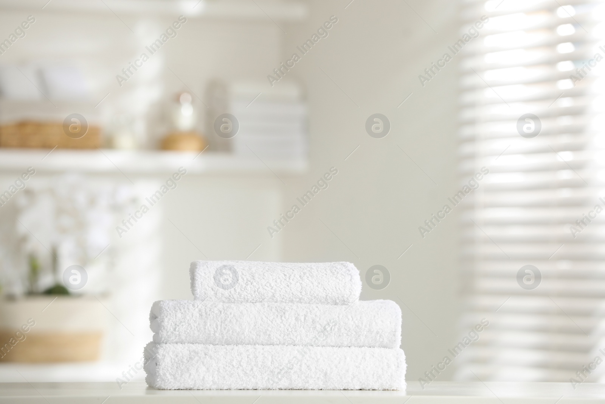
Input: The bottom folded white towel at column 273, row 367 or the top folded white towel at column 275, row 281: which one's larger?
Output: the bottom folded white towel
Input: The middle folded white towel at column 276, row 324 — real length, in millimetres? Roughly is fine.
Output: roughly 315 mm
